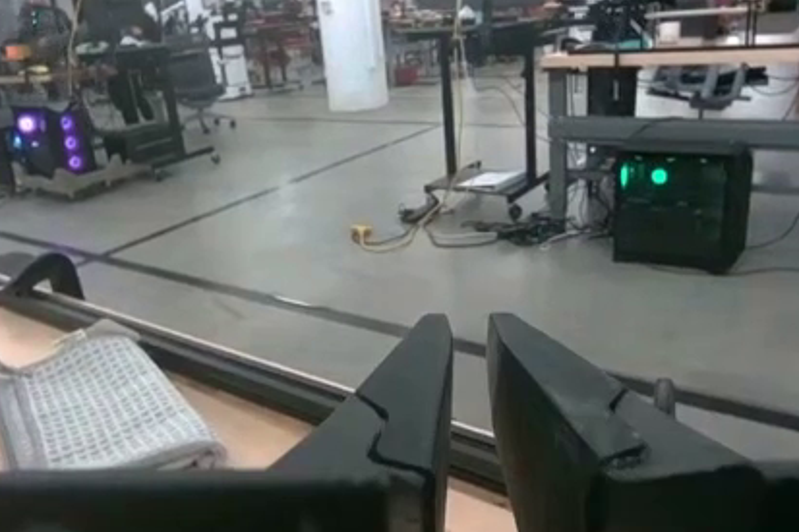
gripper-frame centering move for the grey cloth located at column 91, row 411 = 20.9 cm left / 19.1 cm down
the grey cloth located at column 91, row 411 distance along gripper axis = 23.2 cm
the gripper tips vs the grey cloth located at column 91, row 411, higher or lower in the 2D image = higher
